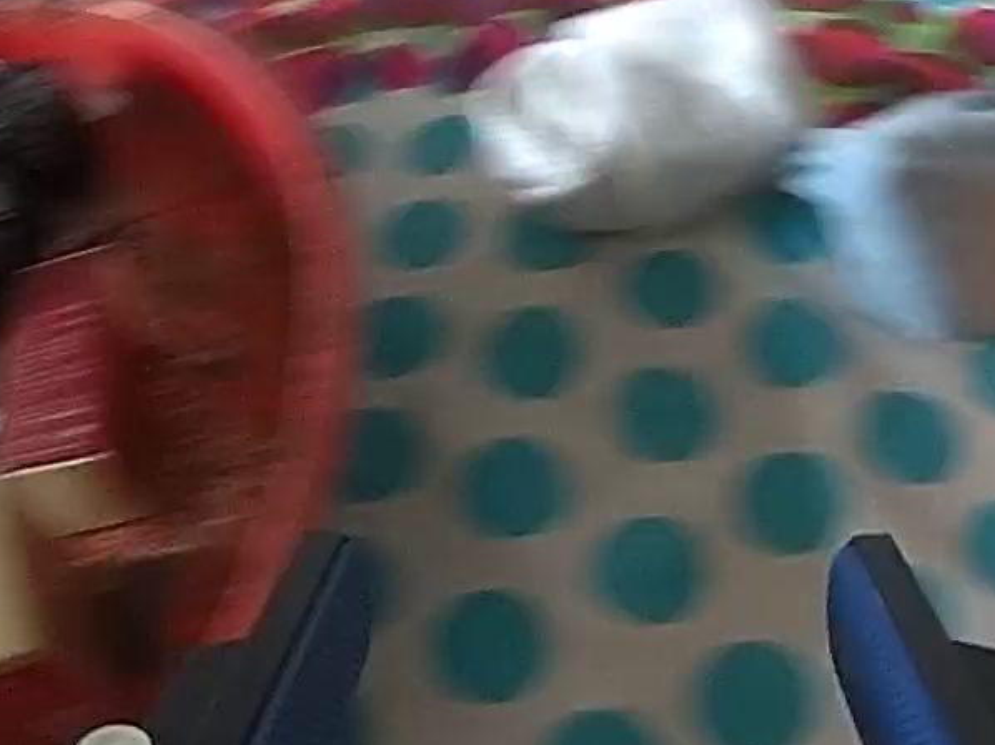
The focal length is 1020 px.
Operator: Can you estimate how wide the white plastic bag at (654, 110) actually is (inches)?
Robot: 2.2in
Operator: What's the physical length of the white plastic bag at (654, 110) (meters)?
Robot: 0.077m
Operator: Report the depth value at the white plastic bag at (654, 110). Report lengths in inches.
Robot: 9.2in
